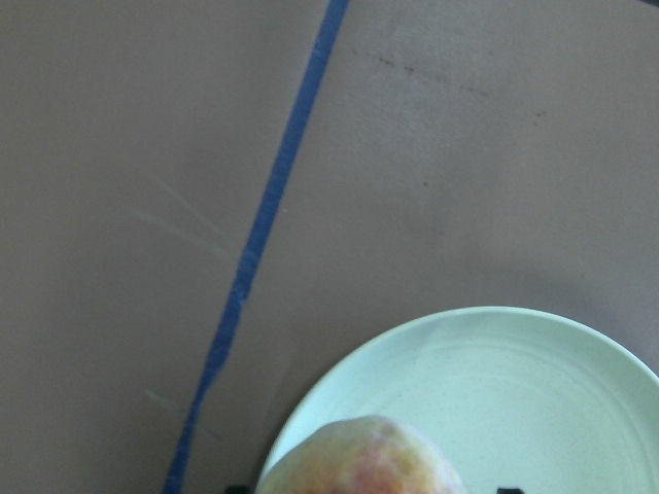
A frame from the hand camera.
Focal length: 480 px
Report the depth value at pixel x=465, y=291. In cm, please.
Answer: Looks like 25.9 centimetres.
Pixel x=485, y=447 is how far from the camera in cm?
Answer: Roughly 25.1 centimetres from the viewpoint.
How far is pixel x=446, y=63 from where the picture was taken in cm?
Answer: Roughly 26.2 centimetres.
